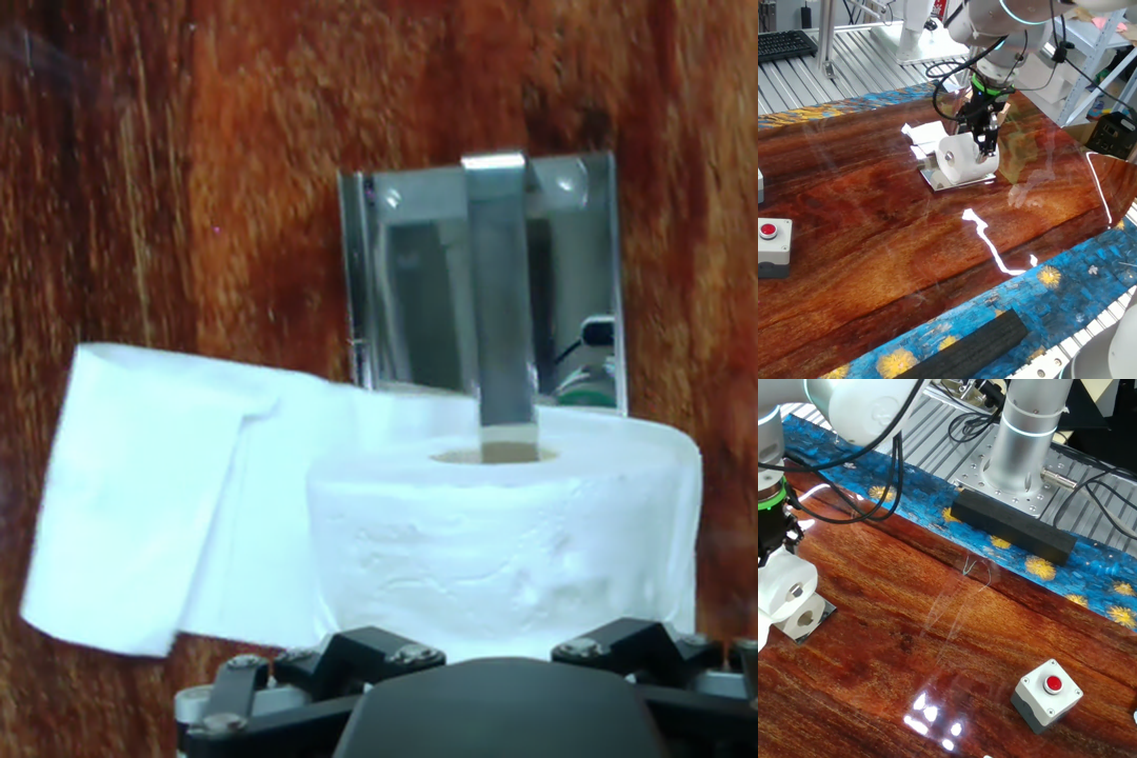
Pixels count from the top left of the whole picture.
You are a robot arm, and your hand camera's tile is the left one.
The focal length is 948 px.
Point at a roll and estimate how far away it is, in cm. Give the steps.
Pixel: (501, 525)
Edge pixels: (310, 522), (695, 540)
Apparent size = sqrt((695 - 310)**2 + (540 - 522)**2) = 385 px
Physical size ~ 9.5 cm
Depth = focal length * physical size / apparent size = 948 * 9.5 / 385 = 23.4 cm
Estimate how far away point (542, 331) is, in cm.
36.2
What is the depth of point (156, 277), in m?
0.365
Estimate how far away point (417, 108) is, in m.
0.363
